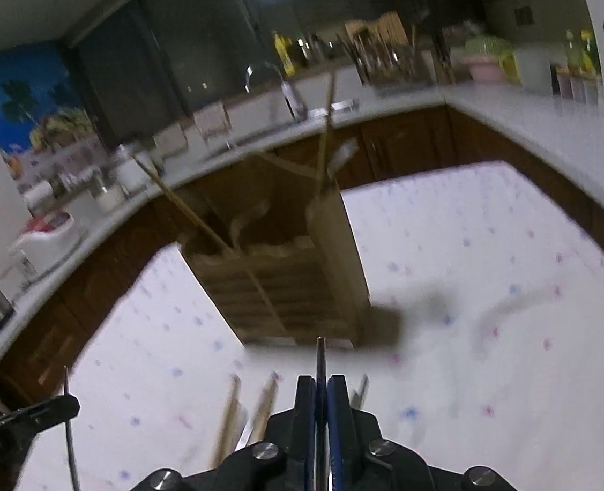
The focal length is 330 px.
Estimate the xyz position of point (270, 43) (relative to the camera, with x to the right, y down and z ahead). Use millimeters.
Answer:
(-202, -1253, 1741)

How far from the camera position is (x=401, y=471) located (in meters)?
0.055

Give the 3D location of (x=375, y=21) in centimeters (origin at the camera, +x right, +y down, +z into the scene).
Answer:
(33.0, -110.1, 129.6)

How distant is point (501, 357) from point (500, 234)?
0.181 metres

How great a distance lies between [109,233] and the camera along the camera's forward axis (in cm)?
122.2

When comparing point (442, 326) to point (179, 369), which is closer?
point (442, 326)

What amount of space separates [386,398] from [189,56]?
2.288 metres

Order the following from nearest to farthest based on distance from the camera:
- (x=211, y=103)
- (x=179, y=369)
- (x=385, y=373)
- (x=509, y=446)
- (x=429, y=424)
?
1. (x=509, y=446)
2. (x=429, y=424)
3. (x=385, y=373)
4. (x=179, y=369)
5. (x=211, y=103)

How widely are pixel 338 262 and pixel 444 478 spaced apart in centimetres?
20.7

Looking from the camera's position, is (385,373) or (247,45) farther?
(247,45)

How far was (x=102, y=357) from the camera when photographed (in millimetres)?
428

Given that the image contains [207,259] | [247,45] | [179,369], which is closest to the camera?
[207,259]

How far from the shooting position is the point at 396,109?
3.637 ft

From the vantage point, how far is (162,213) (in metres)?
1.496

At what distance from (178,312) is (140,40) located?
230.8 cm

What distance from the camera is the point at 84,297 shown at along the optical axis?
102.5 centimetres

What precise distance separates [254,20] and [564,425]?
2.230 m

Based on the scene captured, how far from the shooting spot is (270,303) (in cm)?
28.6

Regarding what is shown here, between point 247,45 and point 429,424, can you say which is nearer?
point 429,424

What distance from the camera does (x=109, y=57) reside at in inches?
73.22

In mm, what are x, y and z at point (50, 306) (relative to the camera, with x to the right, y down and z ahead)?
(-873, 170, 877)

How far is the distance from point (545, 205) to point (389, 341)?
29.7cm

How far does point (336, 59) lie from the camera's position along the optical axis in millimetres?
1520
